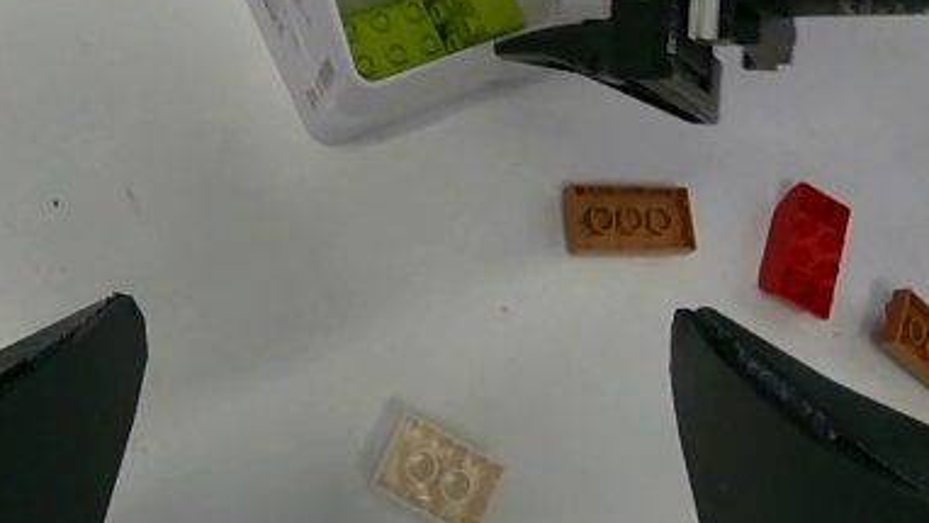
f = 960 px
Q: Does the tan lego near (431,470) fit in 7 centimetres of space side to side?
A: yes
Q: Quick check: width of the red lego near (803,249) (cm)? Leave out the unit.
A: 3.6
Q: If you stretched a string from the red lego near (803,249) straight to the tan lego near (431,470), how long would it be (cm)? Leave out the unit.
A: 22.1
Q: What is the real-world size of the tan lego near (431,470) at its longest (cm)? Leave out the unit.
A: 4.6
